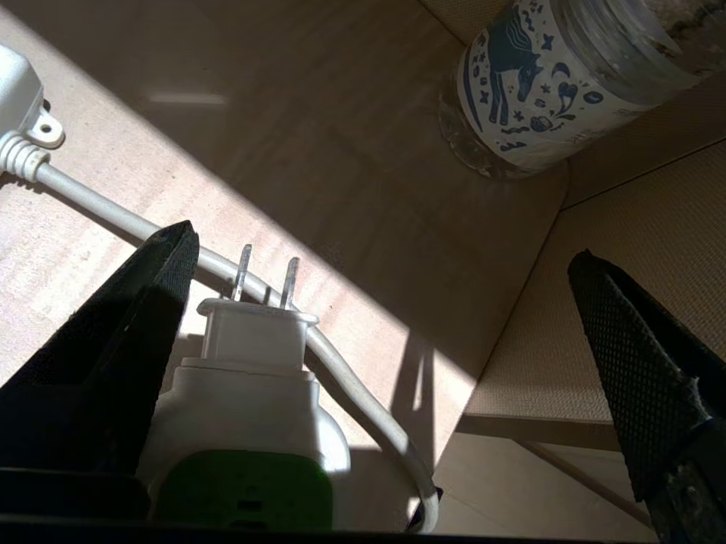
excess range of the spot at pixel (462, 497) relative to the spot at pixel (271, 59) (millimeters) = 797
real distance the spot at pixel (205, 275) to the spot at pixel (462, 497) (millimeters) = 995
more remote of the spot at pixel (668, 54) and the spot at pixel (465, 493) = spot at pixel (465, 493)
